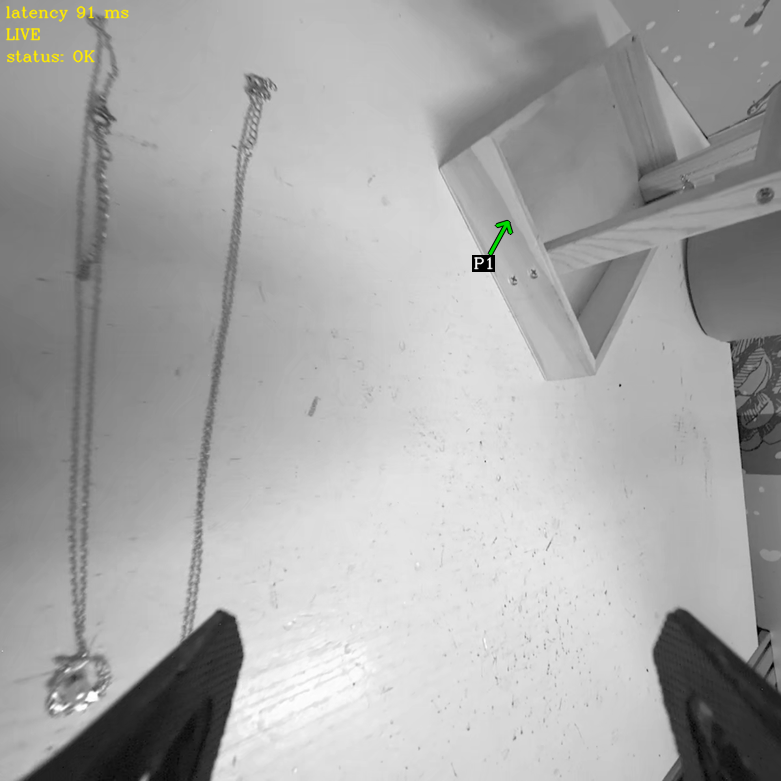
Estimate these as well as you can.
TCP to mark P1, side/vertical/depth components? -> 1.4 inches right / 2.0 inches up / 7.9 inches forward.
